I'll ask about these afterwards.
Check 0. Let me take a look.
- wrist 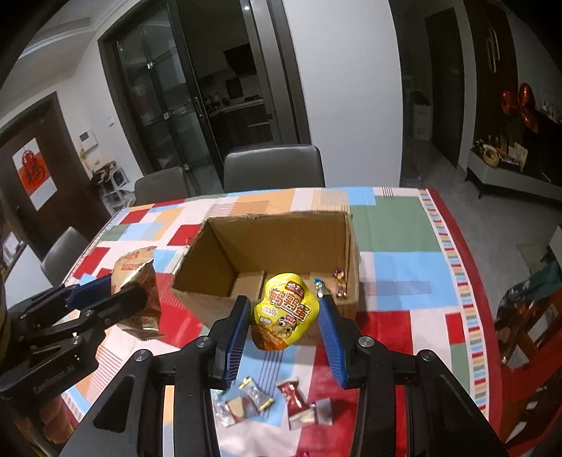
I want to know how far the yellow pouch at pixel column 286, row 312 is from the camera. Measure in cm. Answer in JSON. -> {"estimate_cm": 11.4}
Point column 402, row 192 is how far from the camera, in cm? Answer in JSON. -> {"estimate_cm": 56.2}
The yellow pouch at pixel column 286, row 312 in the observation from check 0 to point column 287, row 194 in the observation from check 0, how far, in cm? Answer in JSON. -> {"estimate_cm": 57.1}
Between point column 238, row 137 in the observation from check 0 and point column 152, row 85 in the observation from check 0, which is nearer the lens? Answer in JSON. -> {"estimate": "point column 152, row 85 in the observation from check 0"}
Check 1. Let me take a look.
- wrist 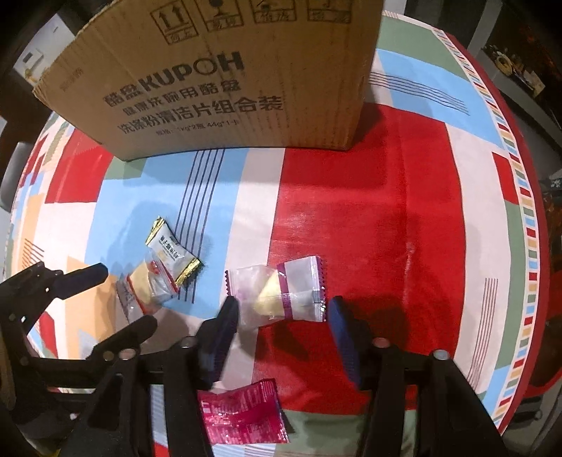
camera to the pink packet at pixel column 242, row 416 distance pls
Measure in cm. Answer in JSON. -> {"estimate_cm": 10.8}
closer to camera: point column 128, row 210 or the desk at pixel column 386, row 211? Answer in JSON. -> {"estimate": "desk at pixel column 386, row 211"}
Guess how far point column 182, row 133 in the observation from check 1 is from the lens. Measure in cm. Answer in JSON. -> {"estimate_cm": 14.1}
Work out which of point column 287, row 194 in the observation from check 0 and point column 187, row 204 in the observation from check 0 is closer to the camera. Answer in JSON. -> {"estimate": "point column 287, row 194 in the observation from check 0"}
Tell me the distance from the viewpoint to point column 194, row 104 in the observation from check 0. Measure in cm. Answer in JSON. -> {"estimate_cm": 125.5}
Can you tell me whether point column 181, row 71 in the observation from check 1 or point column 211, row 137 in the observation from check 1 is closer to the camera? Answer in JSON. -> {"estimate": "point column 181, row 71 in the observation from check 1"}
